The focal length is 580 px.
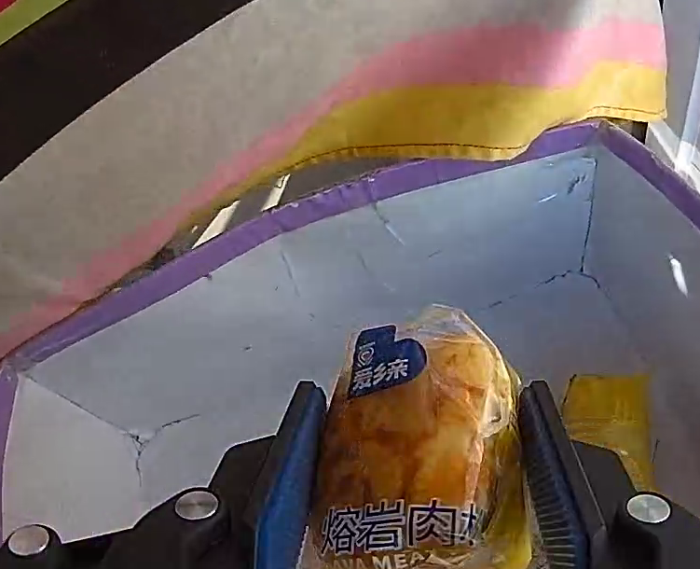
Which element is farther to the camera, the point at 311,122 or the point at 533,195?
the point at 533,195

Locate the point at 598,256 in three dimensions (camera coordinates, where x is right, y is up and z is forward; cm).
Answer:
(12.6, 1.4, 27.3)

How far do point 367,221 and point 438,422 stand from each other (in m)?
0.149

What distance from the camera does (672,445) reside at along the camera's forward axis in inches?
9.22

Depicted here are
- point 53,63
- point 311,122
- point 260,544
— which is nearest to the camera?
point 260,544

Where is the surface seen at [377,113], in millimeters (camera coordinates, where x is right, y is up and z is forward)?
(10, 68, 221)

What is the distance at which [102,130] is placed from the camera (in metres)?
0.159

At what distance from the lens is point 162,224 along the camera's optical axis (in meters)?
0.212

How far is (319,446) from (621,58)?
20.9 cm

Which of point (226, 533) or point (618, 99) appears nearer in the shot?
point (226, 533)

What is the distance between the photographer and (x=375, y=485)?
3.75 inches

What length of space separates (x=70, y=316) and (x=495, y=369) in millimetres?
195

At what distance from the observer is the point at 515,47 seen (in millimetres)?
184

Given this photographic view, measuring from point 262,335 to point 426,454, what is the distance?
0.637 ft

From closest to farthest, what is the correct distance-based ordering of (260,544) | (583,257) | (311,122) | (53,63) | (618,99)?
(260,544) → (53,63) → (311,122) → (618,99) → (583,257)

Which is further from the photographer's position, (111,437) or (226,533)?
(111,437)

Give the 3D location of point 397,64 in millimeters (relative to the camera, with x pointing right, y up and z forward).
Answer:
(16, 80, 198)

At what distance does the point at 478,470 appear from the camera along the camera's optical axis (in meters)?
0.094

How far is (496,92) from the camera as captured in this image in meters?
0.192

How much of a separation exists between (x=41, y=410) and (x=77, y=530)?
6.1 centimetres

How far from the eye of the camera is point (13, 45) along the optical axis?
14.5 cm

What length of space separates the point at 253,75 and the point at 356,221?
8.5 cm

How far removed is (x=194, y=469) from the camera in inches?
12.00
